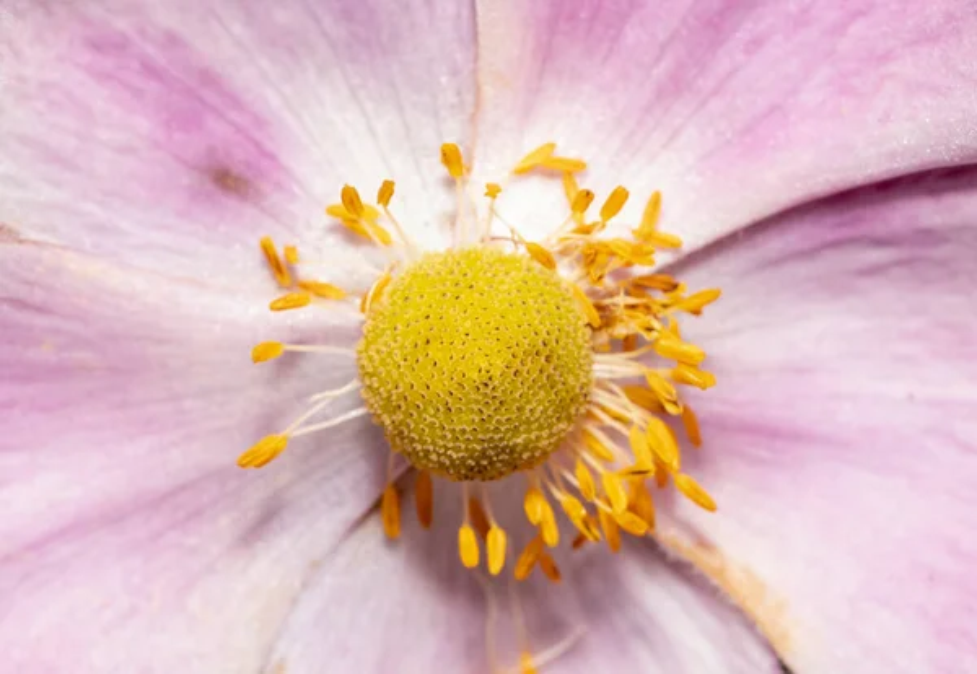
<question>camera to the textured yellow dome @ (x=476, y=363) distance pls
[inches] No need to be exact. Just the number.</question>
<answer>2</answer>
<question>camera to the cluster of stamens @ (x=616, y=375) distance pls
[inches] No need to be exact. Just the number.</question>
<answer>2</answer>
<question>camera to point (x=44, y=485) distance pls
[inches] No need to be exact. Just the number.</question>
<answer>2</answer>
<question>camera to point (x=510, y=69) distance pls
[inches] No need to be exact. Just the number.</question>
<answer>2</answer>
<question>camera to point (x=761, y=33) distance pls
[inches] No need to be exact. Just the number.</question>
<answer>2</answer>
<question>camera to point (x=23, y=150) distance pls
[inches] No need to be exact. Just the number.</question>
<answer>2</answer>
